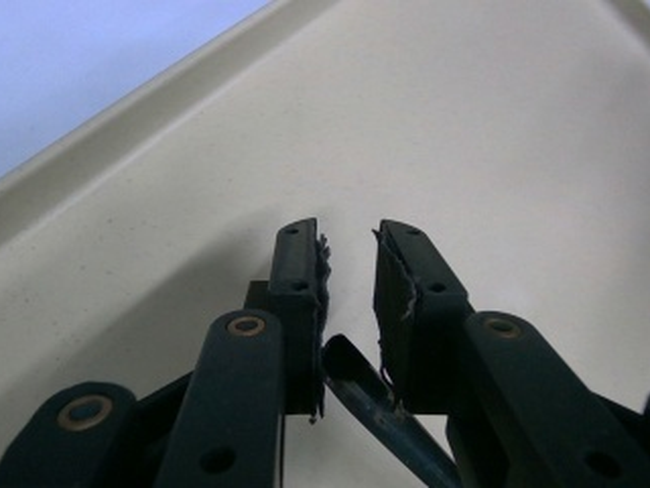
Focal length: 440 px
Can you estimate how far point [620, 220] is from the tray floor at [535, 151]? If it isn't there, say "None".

49 mm

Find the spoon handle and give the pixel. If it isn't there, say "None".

[364, 391]

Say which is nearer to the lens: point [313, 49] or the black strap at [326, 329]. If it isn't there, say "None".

None

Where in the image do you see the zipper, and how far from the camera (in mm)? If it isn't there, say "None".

None

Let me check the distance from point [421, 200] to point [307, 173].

42 mm

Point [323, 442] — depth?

114 mm

